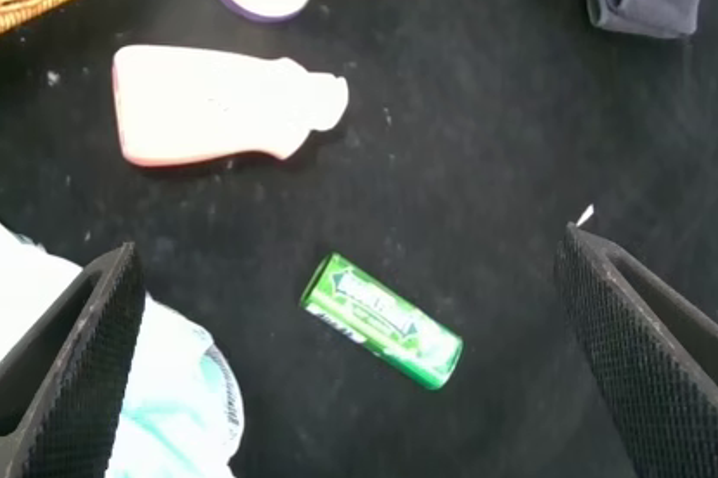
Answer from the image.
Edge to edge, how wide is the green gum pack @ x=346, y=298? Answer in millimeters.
29 mm
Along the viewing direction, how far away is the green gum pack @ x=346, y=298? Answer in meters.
0.265 m
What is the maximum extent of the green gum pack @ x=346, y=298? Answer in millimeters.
82 mm
